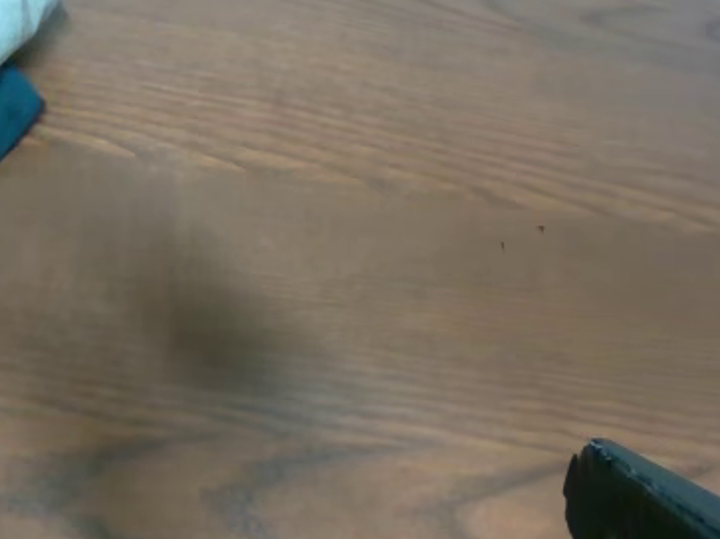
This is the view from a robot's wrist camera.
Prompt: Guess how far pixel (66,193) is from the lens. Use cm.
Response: 38 centimeters.

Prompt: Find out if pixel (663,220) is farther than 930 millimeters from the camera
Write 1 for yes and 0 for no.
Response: 0

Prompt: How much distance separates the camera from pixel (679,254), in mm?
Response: 508 millimeters.

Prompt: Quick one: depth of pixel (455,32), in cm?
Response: 58 centimeters.

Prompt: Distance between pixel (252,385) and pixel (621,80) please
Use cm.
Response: 45 centimeters.

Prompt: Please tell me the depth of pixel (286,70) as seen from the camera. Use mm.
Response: 496 millimeters.

